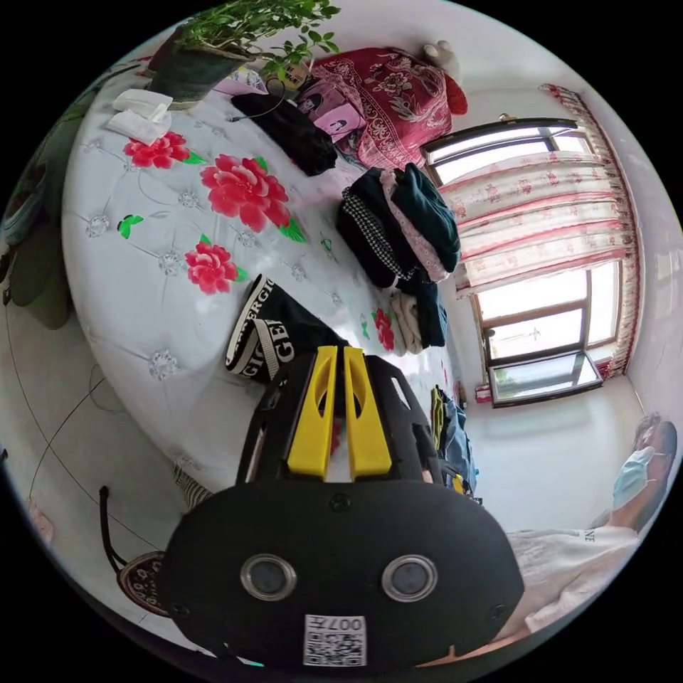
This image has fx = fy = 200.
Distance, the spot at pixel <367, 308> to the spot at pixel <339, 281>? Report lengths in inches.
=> 6.7 in.
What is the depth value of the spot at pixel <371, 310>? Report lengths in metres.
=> 0.735 m.
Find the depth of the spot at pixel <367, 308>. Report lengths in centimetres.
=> 71.5 cm.
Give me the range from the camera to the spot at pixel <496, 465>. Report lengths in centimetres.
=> 188.2 cm.
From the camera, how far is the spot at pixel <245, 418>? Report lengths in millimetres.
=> 289 mm.
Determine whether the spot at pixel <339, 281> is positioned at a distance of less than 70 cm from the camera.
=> Yes.
